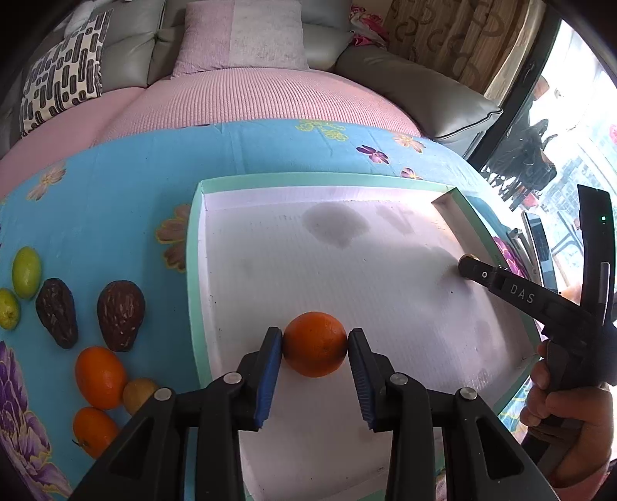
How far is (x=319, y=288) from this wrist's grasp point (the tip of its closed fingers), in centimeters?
4.2

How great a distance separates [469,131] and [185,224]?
0.695 metres

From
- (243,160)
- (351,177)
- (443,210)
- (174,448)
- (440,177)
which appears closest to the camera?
(174,448)

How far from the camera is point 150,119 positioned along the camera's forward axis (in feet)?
0.881

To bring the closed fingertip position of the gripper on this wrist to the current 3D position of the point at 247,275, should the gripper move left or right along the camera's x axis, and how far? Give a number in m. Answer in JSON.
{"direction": "left", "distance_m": 0.044}

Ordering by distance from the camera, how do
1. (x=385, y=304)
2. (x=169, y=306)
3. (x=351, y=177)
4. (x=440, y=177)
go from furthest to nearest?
(x=440, y=177)
(x=351, y=177)
(x=385, y=304)
(x=169, y=306)

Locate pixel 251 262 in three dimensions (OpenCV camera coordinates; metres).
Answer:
(-0.043, -0.007, 0.163)

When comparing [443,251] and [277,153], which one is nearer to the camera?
[443,251]

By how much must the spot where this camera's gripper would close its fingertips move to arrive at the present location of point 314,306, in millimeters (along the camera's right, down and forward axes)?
(1, -12, 26)

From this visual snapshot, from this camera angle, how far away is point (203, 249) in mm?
153

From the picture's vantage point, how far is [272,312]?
14.8 cm

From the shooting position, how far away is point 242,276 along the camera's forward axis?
156 millimetres

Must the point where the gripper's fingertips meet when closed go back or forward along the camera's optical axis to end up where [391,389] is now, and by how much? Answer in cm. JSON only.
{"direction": "back", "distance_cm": 6.0}

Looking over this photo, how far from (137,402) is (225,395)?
0.239 feet

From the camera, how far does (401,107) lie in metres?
0.499

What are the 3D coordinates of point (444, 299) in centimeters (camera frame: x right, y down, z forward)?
(11.7, 2.4, 18.5)

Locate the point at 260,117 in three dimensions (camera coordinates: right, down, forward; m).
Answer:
(-0.088, -0.260, 0.329)

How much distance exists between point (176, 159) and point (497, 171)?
148.5 centimetres

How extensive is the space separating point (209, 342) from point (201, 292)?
30 millimetres

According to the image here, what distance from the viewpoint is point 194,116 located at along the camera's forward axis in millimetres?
289

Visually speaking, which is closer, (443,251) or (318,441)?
(318,441)

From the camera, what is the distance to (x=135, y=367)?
4.26 inches

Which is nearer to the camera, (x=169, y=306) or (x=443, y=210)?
(x=169, y=306)

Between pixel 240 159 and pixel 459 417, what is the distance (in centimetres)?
27.0

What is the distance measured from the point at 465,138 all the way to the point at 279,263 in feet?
2.172

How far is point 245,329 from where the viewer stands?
0.138m

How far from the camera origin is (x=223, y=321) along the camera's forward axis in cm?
13.8
